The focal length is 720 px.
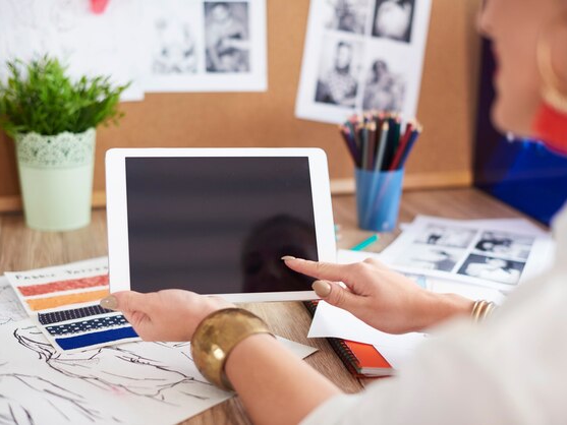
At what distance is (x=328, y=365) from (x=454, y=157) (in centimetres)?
74

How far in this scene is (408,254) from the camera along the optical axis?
1.00 metres

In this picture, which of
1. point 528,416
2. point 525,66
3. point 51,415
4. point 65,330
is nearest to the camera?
point 528,416

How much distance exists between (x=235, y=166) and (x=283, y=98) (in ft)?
1.42

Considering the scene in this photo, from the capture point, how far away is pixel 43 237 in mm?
1039

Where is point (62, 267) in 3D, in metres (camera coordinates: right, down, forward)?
(-0.29, 0.07, 0.92)

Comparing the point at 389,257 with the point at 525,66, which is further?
the point at 389,257

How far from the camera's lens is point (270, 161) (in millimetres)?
828

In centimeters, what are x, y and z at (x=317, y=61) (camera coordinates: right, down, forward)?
(6, -26, 121)

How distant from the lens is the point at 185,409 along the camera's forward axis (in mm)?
616

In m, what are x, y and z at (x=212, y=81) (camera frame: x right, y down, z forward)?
(-0.12, -0.21, 1.17)

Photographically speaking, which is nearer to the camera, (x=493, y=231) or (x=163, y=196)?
(x=163, y=196)

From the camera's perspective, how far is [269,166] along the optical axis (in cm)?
82

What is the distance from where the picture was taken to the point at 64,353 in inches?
27.8

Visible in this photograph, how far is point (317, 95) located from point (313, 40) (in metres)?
0.09

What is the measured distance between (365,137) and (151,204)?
1.34 feet

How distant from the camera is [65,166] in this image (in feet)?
3.36

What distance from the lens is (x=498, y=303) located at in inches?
33.1

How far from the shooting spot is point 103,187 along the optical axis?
1.18 meters

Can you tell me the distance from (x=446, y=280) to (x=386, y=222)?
0.21m

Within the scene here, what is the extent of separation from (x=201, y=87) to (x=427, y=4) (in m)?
0.42

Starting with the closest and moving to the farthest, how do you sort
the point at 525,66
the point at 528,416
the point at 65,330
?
the point at 528,416 < the point at 525,66 < the point at 65,330

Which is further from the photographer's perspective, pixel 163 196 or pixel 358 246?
pixel 358 246
